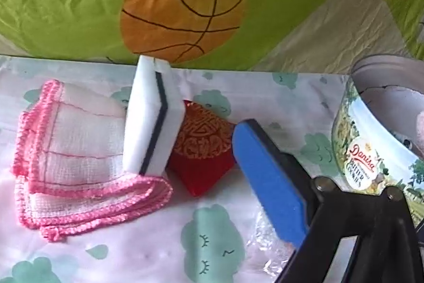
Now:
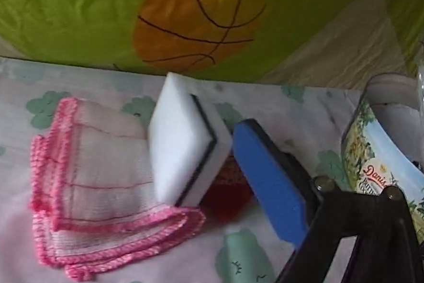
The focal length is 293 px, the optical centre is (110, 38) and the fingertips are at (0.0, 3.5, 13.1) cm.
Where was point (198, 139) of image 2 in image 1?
[152, 106]
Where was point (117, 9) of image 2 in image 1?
[103, 5]
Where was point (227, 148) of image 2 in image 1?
[180, 114]
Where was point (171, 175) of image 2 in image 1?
[134, 144]
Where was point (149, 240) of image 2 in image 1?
[116, 207]
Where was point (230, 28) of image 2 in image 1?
[213, 16]
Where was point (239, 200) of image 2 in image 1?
[212, 177]
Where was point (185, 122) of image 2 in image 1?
[145, 94]
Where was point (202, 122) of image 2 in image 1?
[157, 91]
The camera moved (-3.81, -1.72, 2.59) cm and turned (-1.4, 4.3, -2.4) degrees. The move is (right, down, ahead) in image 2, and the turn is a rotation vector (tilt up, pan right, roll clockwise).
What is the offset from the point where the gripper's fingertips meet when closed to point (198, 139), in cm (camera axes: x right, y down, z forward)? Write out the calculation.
In image 1: (152, 106)
Lens distortion: too large to triangulate
Depth ~ 14.5 cm
Right of the camera ~ 4.7 cm
Down from the camera ~ 5.4 cm
Offset = (right, down, depth) - fingertips = (4.7, 5.4, 14.5) - (0.0, 3.5, 13.1) = (4.7, 1.9, 1.4) cm
Between the fingers? no
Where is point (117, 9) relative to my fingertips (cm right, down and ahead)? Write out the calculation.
In image 1: (103, 5)
Lens distortion: small
Without the rotation = (103, 5) rotated by (1.4, -4.3, 2.4) degrees = (82, -3)
Parallax in x = 82 - 117 = -35 px
Pixels from centre = 82 - 110 = -28 px
Depth = (focal length * move right - pixels from centre * move ahead) / parallax = (293 * (-3.81) - (-28) * 2.59) / (-35) = (-1116.33 - (-72.52)) / (-35) = -1043.81 / (-35) = 29.8 cm
Right of the camera = (x - centre x) * depth / focal length = (117 - 110) * 29.8 / 293 = 0.7 cm
Down from the camera = (y - centre y) * depth / focal length = (9 - 38) * 29.8 / 293 = -2.9 cm
Offset = (right, down, depth) - fingertips = (0.7, -2.9, 29.8) - (0.0, 3.5, 13.1) = (0.7, -6.4, 16.7) cm
Between the fingers? no
